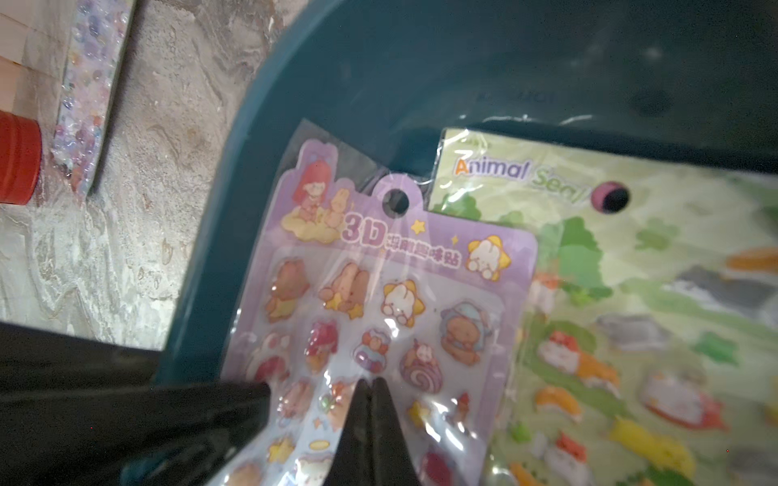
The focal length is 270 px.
alignment move for the green animal sheet seen at (631, 315) (m)? No need to be exact. Use a full sentence.
=> Aligning the claw with the green animal sheet seen at (631, 315) in the gripper's own frame takes 0.07m right and 0.04m up.
If I'm the end effector, what's the offset to the lilac sheet seen at (400, 285) from my fingertips (m)? No need to be exact. Use a full sentence.
=> The displacement from the fingertips to the lilac sheet seen at (400, 285) in the end-effector frame is 0.01m right, 0.03m up and 0.02m forward.
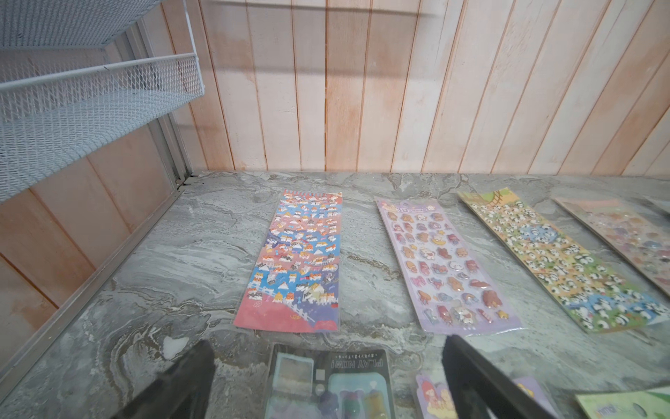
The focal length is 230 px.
alignment move for the dark-headed sheet seen at (328, 384) (m)? No need to be exact. Use a full sentence.
=> Aligning the claw with the dark-headed sheet seen at (328, 384) in the gripper's own frame takes 0.00m left and 0.10m down.
